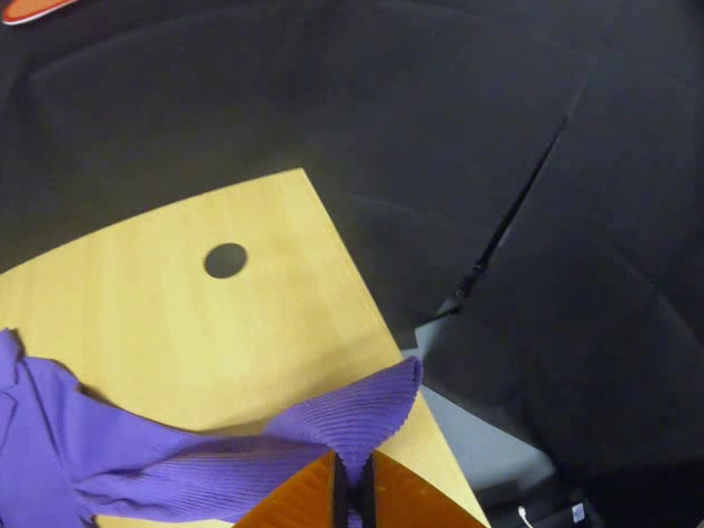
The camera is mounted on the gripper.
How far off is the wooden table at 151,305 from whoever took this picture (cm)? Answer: 36.2 centimeters
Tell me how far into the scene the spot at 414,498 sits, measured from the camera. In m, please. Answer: 0.091 meters
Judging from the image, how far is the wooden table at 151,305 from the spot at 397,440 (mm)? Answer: 315 millimeters
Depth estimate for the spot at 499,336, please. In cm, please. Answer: 81.9 centimeters
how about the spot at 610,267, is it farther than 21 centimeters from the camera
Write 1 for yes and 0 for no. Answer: 1
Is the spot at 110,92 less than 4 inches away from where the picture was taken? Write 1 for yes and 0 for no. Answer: 0
